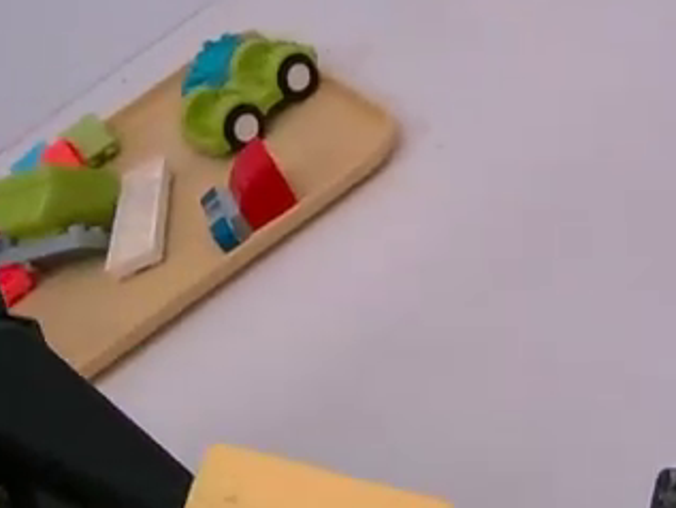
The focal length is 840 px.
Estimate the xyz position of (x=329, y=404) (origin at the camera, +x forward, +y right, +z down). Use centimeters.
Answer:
(34.1, -0.4, 6.0)

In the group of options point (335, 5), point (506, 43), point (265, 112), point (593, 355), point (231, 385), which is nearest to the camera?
point (593, 355)

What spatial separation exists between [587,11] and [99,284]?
319 mm

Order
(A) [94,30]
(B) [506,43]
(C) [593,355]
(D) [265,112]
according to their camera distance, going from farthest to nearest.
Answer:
(A) [94,30]
(D) [265,112]
(B) [506,43]
(C) [593,355]

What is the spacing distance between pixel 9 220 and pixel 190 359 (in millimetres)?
168

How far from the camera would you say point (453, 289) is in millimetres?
357

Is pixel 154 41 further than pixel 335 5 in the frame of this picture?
Yes

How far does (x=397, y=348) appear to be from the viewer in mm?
345

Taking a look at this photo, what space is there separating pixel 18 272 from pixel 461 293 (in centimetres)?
29.7

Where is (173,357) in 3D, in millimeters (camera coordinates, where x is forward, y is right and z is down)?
(410, -80, 50)

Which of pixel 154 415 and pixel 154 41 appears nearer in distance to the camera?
pixel 154 415

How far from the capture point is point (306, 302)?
1.290 feet

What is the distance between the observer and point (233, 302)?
41.9cm

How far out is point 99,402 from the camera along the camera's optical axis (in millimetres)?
131

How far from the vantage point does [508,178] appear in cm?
39.1

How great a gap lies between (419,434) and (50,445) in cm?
20.5

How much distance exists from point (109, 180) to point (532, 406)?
1.062ft

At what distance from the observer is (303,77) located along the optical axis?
52.9 centimetres

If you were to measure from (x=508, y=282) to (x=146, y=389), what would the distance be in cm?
17.9

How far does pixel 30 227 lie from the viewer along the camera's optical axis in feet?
1.60

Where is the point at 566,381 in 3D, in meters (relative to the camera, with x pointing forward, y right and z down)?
(0.298, 0.080, 0.044)

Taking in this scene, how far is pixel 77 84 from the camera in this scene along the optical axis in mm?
742

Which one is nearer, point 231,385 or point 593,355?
point 593,355
